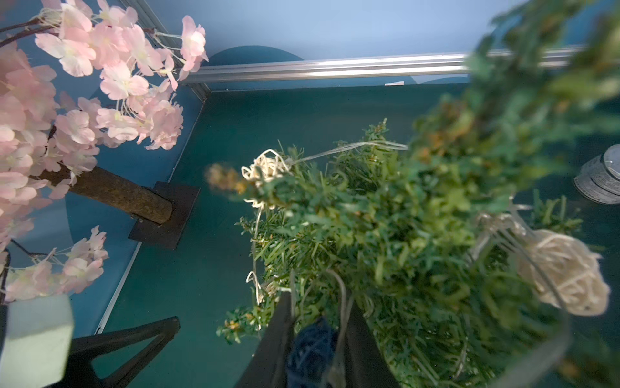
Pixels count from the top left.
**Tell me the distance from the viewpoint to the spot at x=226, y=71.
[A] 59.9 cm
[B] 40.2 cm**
[A] 59.9 cm

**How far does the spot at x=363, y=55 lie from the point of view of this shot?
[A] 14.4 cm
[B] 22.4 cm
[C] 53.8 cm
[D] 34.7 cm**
[C] 53.8 cm

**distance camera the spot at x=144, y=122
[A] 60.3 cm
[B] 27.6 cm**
[B] 27.6 cm

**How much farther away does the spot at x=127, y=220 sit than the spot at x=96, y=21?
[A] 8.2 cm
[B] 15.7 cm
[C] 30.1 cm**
[C] 30.1 cm

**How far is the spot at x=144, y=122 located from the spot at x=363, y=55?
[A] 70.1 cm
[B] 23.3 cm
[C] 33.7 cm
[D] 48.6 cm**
[D] 48.6 cm

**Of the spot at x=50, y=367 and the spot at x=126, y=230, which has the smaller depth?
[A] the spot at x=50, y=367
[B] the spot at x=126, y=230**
[A] the spot at x=50, y=367

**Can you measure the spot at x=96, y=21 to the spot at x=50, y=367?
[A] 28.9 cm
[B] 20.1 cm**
[A] 28.9 cm

